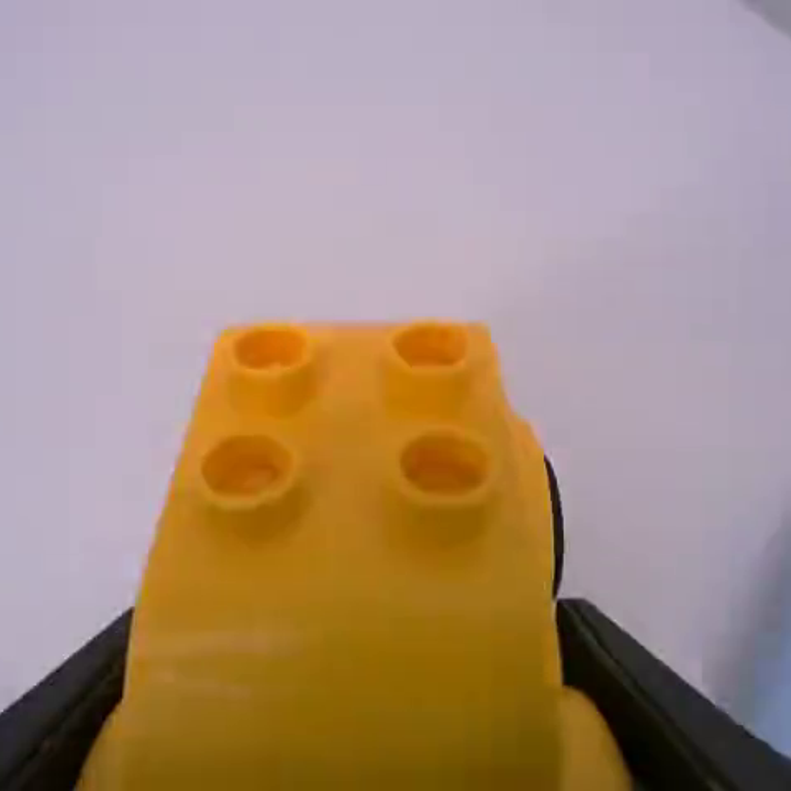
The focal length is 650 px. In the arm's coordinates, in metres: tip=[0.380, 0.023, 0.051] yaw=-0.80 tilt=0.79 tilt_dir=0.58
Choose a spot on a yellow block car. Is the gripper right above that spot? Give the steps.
Yellow block car: at (345, 562)
Where the gripper would land: (366, 640)
Error right in the image ~ -0.009 m
Error up in the image ~ 0.008 m
Image right, in the arm's axes = (cos(yaw), sin(yaw)) = (cos(-0.80), sin(-0.80)) = (0.697, -0.717)
Image up, in the arm's axes = (-sin(yaw), cos(yaw)) = (0.717, 0.697)
Move = error right * image right + error up * image up = -0.009 * (0.697, -0.717) + 0.008 * (0.717, 0.697) = (-0.001, 0.012) m
Target = tip + move = (0.380, 0.023) + (-0.001, 0.012) = (0.379, 0.035) m
Distance to move = sqrt((-0.001)**2 + 0.012**2) = 0.012 m
Lined up (within 0.02 m)? 0.012 < 0.02, so yes
